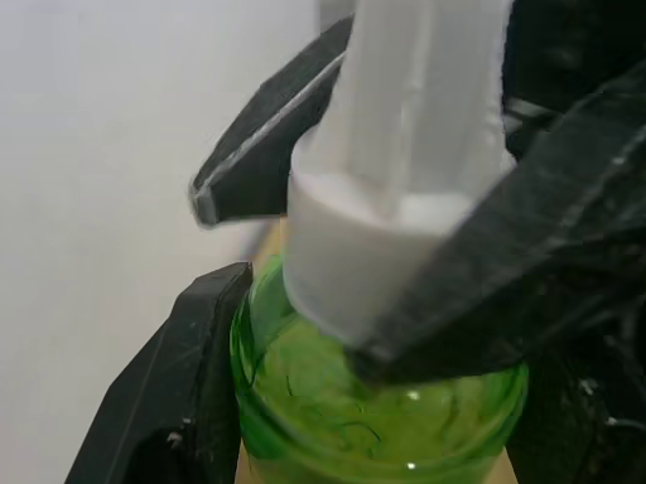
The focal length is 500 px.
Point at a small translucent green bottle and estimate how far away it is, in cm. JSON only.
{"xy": [371, 425], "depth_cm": 6.5}
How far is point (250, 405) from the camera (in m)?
0.068
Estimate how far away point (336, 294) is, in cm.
6.4
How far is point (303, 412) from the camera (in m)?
0.066
